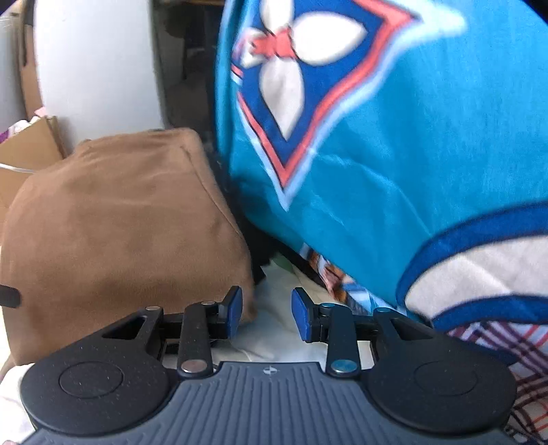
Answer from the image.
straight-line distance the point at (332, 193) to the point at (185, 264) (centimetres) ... 11.6
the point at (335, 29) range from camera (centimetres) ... 9.8
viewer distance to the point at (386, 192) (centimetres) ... 11.5
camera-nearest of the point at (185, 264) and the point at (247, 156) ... point at (185, 264)
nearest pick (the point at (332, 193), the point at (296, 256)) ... point at (332, 193)
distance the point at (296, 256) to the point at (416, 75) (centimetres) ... 22.6
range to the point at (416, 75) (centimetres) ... 6.6
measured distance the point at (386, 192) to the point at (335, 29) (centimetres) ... 9.2
